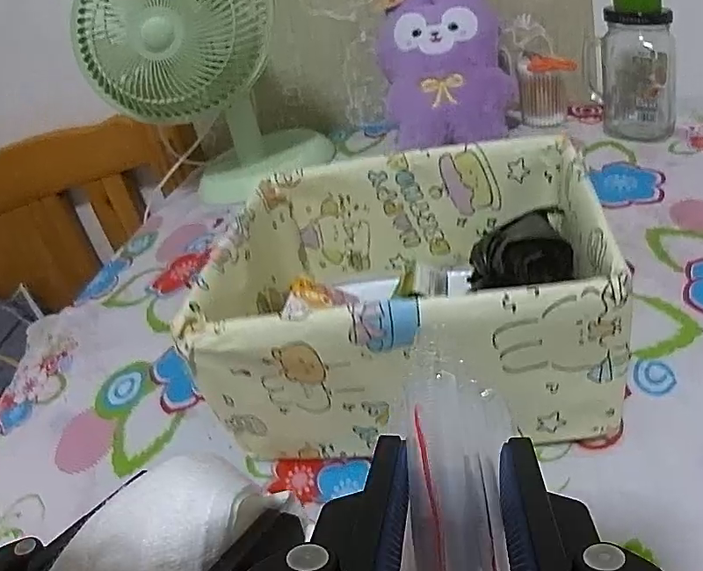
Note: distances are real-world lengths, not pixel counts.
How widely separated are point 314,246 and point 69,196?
2.306 ft

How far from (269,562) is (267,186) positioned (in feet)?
0.935

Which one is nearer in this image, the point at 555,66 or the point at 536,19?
the point at 555,66

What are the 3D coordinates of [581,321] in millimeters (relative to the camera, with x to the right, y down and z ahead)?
(85, 13, 189)

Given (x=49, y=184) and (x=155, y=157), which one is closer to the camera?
(x=155, y=157)

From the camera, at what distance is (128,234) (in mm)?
855

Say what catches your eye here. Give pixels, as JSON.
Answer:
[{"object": "yellow cartoon-print fabric box", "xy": [423, 350]}]

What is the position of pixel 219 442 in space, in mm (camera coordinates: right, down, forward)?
(-81, 91, 305)

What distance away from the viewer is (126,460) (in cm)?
31.3

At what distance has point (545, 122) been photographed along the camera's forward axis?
1.851 feet

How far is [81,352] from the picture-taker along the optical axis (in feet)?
1.414

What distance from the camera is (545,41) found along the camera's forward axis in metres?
0.583

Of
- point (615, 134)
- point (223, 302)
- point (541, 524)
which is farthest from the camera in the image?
point (615, 134)

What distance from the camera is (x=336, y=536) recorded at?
8.5 cm

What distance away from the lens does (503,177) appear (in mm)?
311

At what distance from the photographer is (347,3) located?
2.005ft

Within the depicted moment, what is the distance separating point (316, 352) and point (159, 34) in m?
0.385

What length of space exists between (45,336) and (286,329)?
38.5 cm
